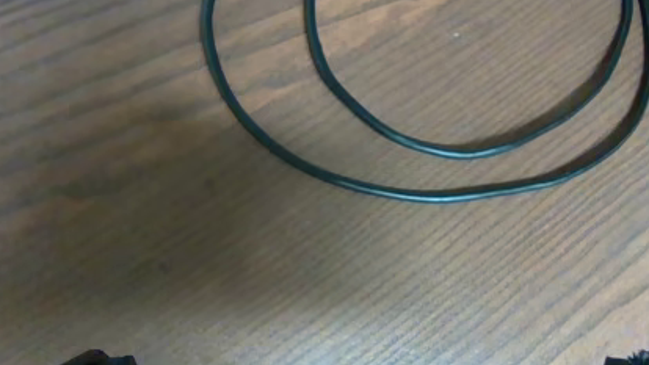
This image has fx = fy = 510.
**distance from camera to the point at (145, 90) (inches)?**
It's roughly 8.8 inches from the lens.

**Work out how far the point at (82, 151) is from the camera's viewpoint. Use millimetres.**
Its depth is about 213 millimetres.

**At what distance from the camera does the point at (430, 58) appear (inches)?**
Maybe 9.7 inches.

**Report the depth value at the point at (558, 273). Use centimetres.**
The depth is 22.7 centimetres.

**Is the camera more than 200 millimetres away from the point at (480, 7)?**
Yes.

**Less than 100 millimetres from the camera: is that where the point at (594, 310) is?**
No.

